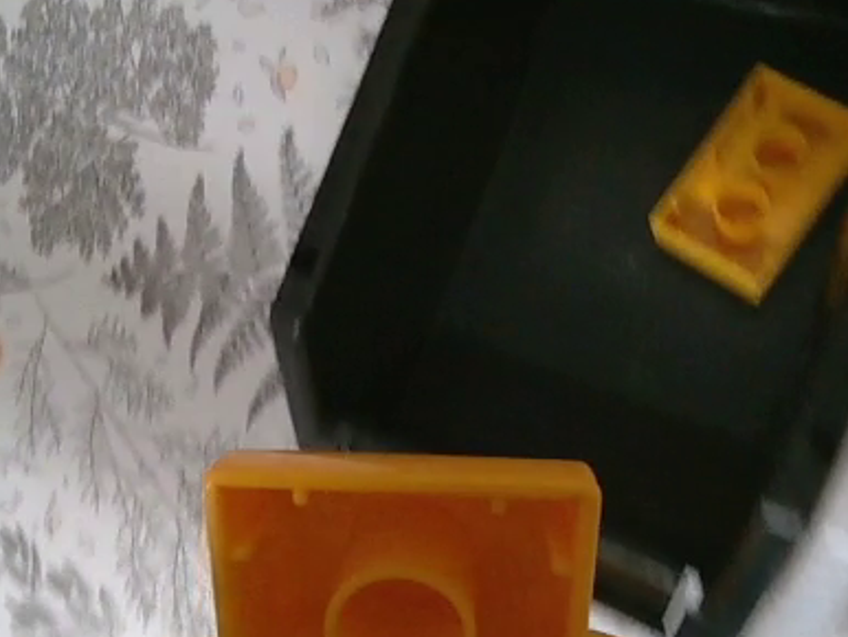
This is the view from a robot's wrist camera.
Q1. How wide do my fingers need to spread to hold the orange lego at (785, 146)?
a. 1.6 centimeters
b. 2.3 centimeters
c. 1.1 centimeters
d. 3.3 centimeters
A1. d. 3.3 centimeters

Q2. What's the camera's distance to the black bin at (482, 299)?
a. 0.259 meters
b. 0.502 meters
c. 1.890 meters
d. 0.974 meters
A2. a. 0.259 meters

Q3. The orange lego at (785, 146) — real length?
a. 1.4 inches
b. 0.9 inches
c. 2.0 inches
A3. c. 2.0 inches

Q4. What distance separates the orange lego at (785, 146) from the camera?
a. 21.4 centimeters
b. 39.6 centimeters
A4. a. 21.4 centimeters

